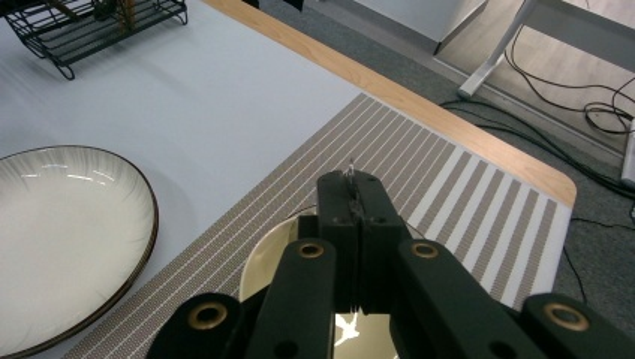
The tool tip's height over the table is 20.5 centimetres.
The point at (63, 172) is 2.3 centimetres above the table.
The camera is 29.8 centimetres above the table.
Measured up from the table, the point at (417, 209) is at 0.0 centimetres.
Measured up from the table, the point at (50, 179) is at 2.1 centimetres.
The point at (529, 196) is 0.0 centimetres above the table.
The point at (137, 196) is 2.6 centimetres above the table.
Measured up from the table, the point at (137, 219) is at 2.0 centimetres.
